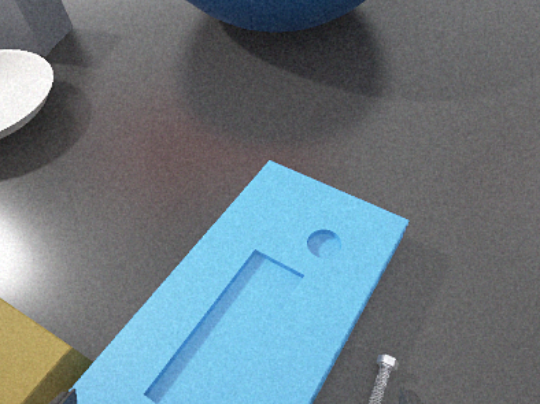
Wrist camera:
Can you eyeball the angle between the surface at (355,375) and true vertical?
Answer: 90°
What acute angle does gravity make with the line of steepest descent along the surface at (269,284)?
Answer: 90°
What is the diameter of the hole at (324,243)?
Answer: 1.4 centimeters
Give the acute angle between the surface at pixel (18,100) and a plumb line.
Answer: 90°
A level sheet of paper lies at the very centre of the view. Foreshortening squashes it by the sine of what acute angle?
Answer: 51°
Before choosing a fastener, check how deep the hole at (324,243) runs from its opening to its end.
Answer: 0.3 centimeters
